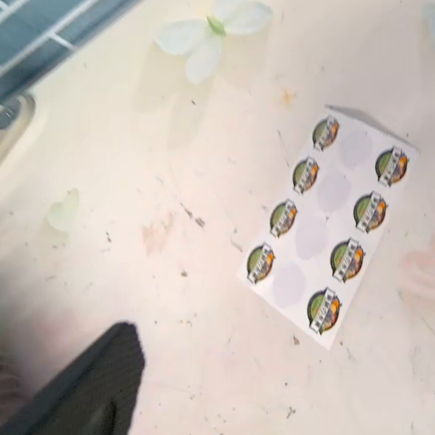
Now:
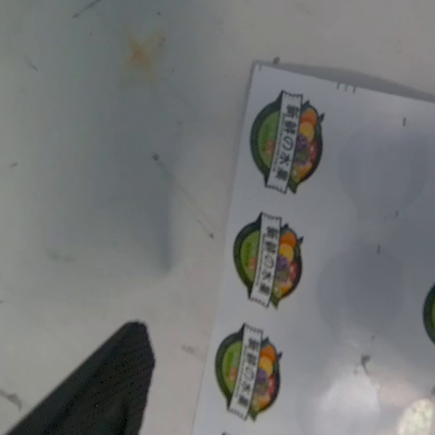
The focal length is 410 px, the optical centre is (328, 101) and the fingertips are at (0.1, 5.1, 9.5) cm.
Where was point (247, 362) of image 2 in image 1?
[283, 214]
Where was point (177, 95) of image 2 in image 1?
[293, 111]
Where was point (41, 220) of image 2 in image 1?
[229, 146]
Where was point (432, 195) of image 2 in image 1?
[369, 163]
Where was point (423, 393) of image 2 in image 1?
[345, 239]
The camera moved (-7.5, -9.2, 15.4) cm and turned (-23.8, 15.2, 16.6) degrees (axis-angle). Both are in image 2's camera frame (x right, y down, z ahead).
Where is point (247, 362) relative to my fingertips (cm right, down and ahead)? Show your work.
Same point in image 1: (283, 214)
Lens distortion: small
Corrected for the turn = (283, 214) rotated by (23.8, -15.2, -16.6) degrees = (181, 68)
Shift in y = 68 - 362 = -294 px
Pixels from centre = 68 - 101 = -33 px
Depth = (focal length * move down - pixels from centre * move ahead) / shift = (410 * (-9.2) - (-33) * 15.4) / (-294) = (-3772 - (-508.2)) / (-294) = -3263.8 / (-294) = 11.1 cm
Right of the camera: about -2.2 cm
Down from the camera: about 6.6 cm
From the fingertips = (right, down, depth) - fingertips = (-2.2, 6.6, 11.1) - (0.1, 5.1, 9.5) = (-2.3, 1.5, 1.6) cm
Is that point where the fingertips would close? no
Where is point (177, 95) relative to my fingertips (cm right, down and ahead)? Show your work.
Same point in image 1: (293, 111)
Lens distortion: small
Corrected for the turn = (293, 111) rotated by (23.8, -15.2, -16.6) degrees = (149, -42)
Shift in y = -42 - 95 = -137 px
Pixels from centre = -42 - 101 = -143 px
Depth = (focal length * move down - pixels from centre * move ahead) / shift = (410 * (-9.2) - (-143) * 15.4) / (-137) = (-3772 - (-2202.2)) / (-137) = -1569.8 / (-137) = 11.5 cm
Right of the camera = (x - centre x) * depth / focal length = (177 - 328) * 11.5 / 410 = -4.2 cm
Down from the camera = (y - centre y) * depth / focal length = (95 - 101) * 11.5 / 410 = -0.2 cm
From the fingertips = (right, down, depth) - fingertips = (-4.2, -0.2, 11.5) - (0.1, 5.1, 9.5) = (-4.3, -5.3, 2.0) cm
Is that point where the fingertips would close? no
